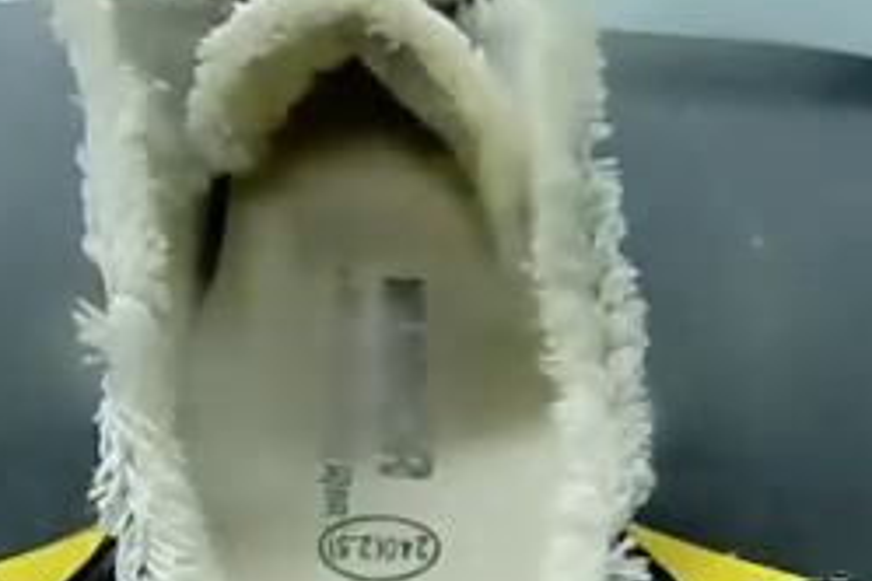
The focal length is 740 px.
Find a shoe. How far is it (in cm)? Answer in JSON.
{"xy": [372, 152], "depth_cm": 15.4}
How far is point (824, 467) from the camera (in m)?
0.14
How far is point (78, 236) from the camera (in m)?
0.20
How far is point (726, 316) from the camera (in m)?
0.18
